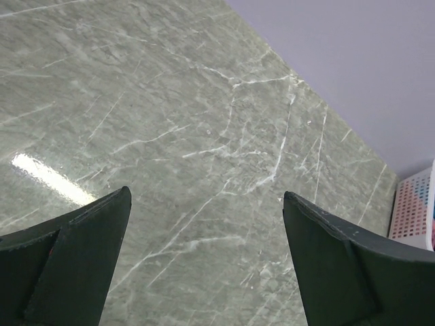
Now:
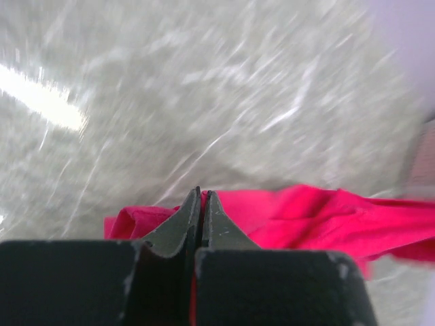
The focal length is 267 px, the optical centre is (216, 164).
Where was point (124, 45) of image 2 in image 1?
[141, 135]
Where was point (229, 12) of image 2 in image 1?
[215, 109]
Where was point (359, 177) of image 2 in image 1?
hidden
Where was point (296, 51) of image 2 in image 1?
[270, 131]
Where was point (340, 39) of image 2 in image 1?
[305, 121]
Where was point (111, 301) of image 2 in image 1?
on the gripper
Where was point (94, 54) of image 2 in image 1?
[122, 142]
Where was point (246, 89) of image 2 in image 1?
[231, 161]
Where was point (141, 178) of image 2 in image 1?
[151, 229]
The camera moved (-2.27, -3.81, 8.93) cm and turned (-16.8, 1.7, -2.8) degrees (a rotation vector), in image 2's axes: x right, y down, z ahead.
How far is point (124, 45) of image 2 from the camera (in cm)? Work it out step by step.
Match in image 1: (141, 135)
Lens distortion: small
Without the rotation = (141, 135) rotated by (16.8, -1.7, 2.8) degrees = (129, 46)
Parallax in x = 129 − 124 = 5 px, too small to triangulate
Depth ≈ 26.0 cm
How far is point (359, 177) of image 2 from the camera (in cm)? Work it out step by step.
Match in image 1: hidden, so can't triangulate
Depth ≈ 48.5 cm
